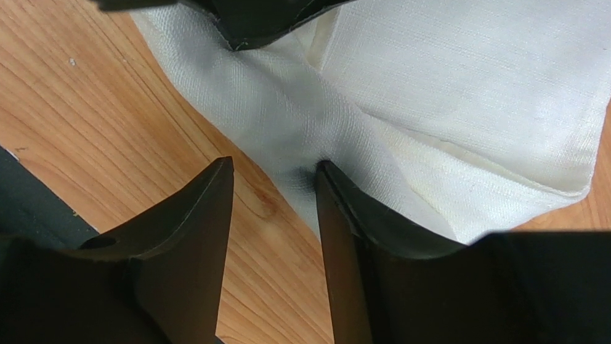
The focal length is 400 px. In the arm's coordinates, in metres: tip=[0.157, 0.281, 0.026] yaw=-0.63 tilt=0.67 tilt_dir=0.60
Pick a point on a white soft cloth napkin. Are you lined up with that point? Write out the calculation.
White soft cloth napkin: at (438, 87)
Spot straight below the gripper: (274, 169)
Error right in the image ≈ 0.078 m
Error up in the image ≈ 0.025 m
Image right, in the arm's axes = (cos(yaw), sin(yaw)) = (cos(-0.63), sin(-0.63)) = (0.808, -0.589)
Image up, in the arm's axes = (-sin(yaw), cos(yaw)) = (0.589, 0.808)
Move = error right × image right + error up × image up = 0.078 × (0.808, -0.589) + 0.025 × (0.589, 0.808) = (0.078, -0.026) m
Goal = tip + move = (0.157, 0.281) + (0.078, -0.026) = (0.235, 0.255) m
Length of the move = √(0.078² + (-0.026)²) = 0.082 m
Lined up (within 0.02 m)? 0.082 ≥ 0.02, so no
